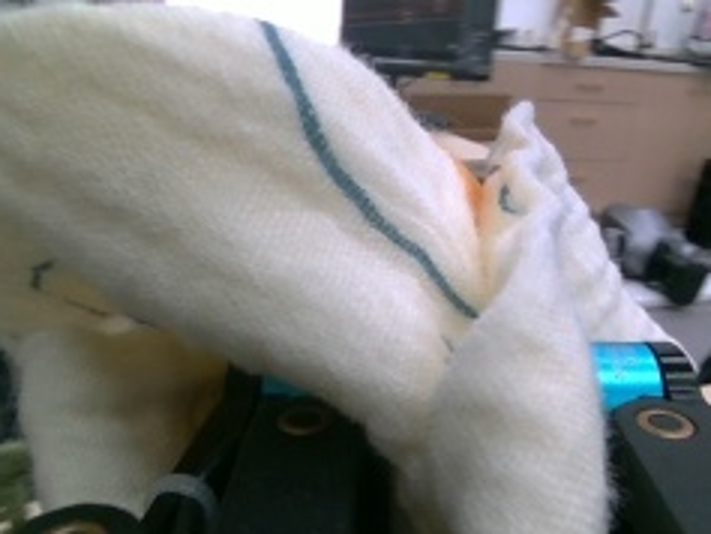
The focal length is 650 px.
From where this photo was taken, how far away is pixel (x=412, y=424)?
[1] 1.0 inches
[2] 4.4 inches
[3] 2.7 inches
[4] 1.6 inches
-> 3
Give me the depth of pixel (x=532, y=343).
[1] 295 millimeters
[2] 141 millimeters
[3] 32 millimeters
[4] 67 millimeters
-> 4
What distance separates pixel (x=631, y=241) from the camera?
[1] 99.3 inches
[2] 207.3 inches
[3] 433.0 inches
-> 1
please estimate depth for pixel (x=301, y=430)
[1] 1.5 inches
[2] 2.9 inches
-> 2
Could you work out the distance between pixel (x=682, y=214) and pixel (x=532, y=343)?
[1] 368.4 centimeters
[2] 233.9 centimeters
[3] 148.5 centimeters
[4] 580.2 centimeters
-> 1
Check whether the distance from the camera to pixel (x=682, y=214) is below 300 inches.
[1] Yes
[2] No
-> 1
